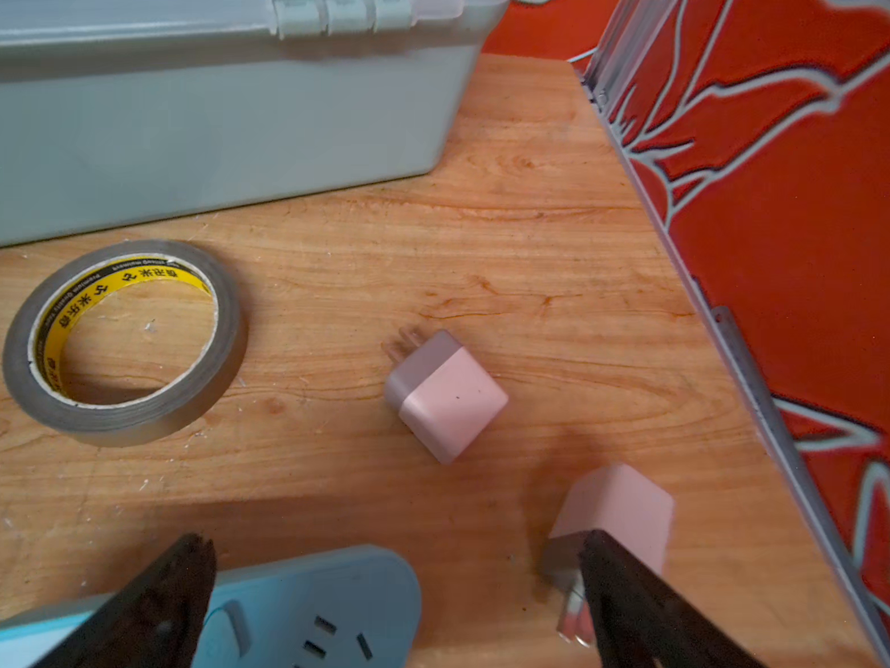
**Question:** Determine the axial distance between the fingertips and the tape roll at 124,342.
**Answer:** 10.8cm.

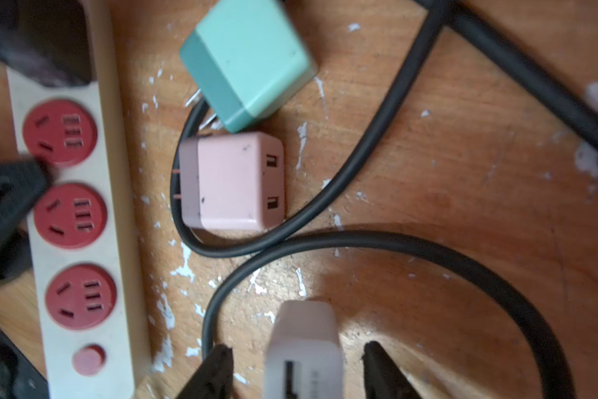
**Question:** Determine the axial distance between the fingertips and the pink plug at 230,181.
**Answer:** 4.4cm.

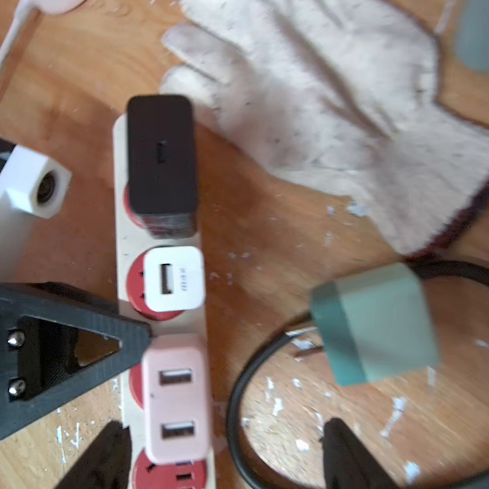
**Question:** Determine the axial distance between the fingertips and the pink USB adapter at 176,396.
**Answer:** 2.8cm.

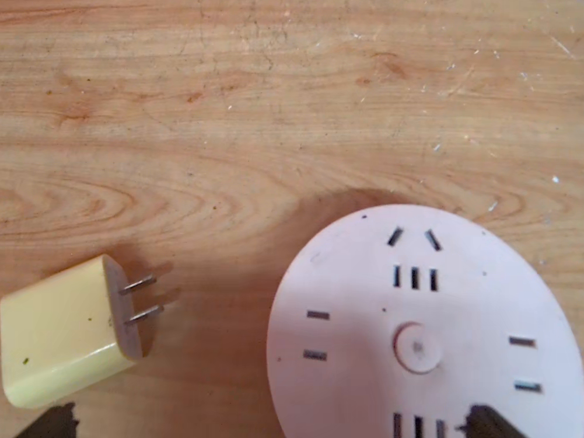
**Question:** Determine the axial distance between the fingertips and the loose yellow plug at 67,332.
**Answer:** 4.9cm.

